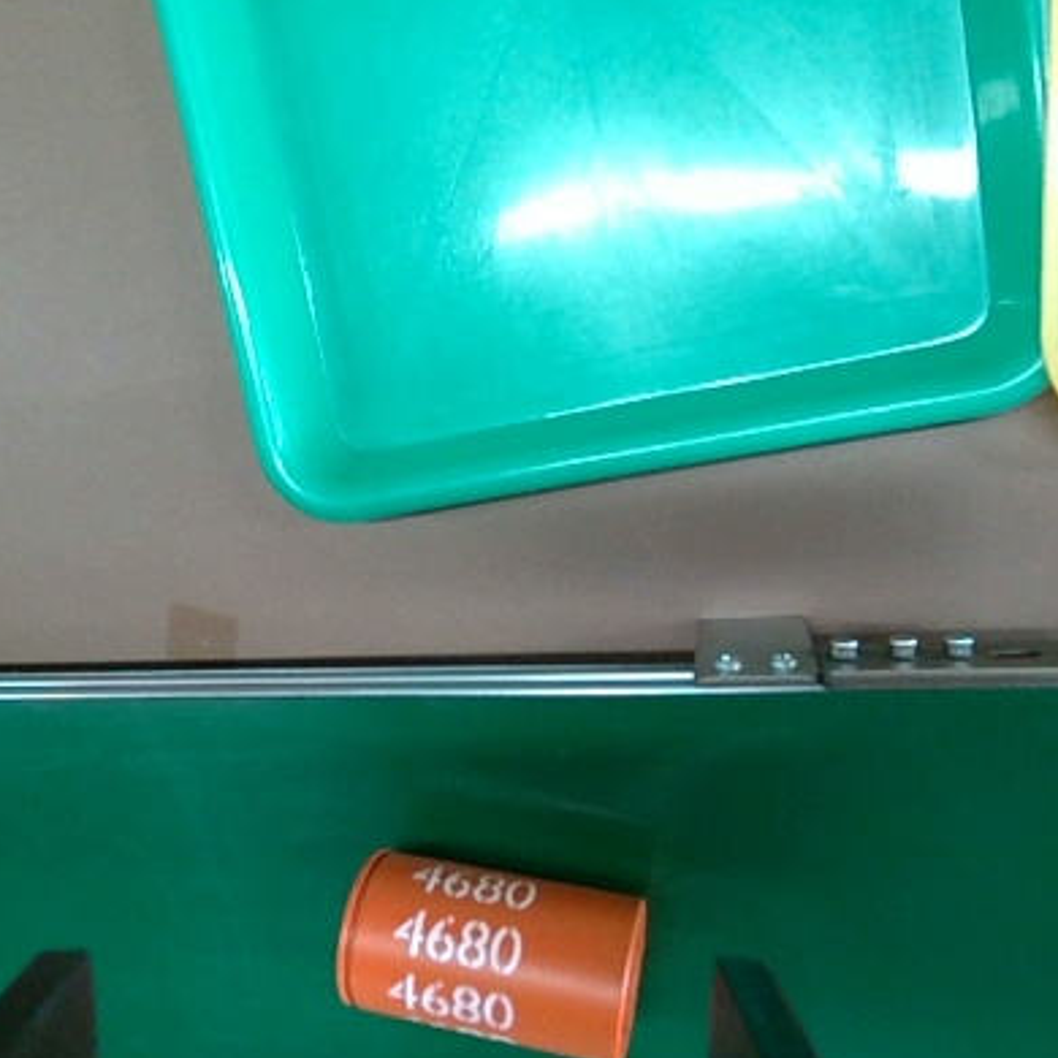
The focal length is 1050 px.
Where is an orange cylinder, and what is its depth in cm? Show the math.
Location: (481, 950)
Edge pixels: (342, 925), (635, 984)
Size in the image = √((635 − 342)² + (984 − 925)²) = 299 px
Actual size ≈ 8.4 cm
Distance = focal length × actual size / size in the image = 1050 × 8.4 / 299 = 29.5 cm
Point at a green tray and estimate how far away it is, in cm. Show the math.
Location: (565, 215)
Edge pixels: (212, 231), (1037, 231)
Size in the image = 1037 − 212 = 825 px
Actual size ≈ 24.4 cm
Distance = focal length × actual size / size in the image = 1050 × 24.4 / 825 = 31.1 cm
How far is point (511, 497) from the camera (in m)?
0.358
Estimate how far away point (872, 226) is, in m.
0.309
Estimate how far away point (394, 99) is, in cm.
33.5
